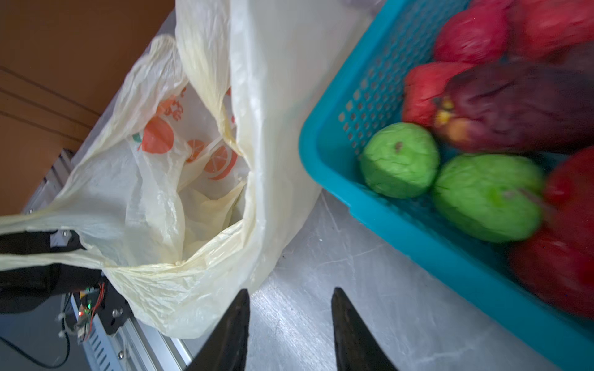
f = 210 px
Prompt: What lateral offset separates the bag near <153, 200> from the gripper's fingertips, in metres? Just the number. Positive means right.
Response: -0.154

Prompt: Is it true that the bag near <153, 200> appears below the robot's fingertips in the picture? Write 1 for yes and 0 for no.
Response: 0

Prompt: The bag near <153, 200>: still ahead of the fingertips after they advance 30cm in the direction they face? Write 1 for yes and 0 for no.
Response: 0

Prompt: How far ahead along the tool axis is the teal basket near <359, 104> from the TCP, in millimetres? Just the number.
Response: 119

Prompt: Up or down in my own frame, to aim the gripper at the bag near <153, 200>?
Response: down

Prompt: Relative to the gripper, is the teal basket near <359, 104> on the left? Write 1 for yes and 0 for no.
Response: 0

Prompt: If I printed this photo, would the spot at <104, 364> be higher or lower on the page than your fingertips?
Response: lower

